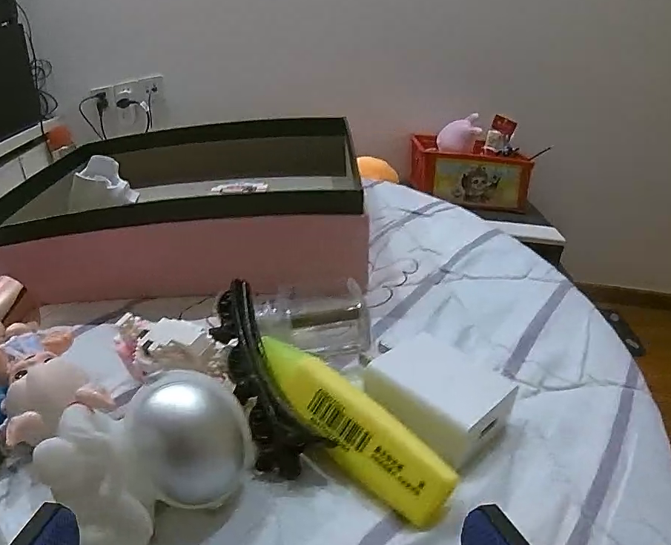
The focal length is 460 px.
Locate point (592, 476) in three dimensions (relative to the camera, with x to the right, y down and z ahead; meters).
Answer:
(0.101, 0.069, 0.141)

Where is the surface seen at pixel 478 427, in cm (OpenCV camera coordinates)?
(5.0, 5.0, 14.5)

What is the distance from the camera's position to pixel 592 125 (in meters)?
1.323

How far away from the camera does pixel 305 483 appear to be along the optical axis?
143 mm

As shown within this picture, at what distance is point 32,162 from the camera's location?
1112 mm

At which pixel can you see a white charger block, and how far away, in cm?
(440, 398), 15.3 cm

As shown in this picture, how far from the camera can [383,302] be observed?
242 millimetres

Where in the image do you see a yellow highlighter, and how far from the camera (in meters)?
[366, 443], 0.142 meters

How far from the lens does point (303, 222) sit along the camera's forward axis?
23.5 cm

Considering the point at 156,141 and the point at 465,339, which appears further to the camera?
the point at 156,141

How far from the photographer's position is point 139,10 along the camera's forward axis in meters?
1.129

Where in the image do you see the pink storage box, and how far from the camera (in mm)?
(159,250), 240 mm

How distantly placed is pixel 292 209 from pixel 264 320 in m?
0.064

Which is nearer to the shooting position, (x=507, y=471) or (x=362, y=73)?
(x=507, y=471)

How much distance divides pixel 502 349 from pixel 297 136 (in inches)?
11.96

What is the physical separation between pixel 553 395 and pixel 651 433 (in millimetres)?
54

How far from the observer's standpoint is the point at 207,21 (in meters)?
1.171

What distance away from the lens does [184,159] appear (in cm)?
43.5

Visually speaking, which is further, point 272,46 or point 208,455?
point 272,46

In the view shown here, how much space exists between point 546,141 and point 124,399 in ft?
4.945
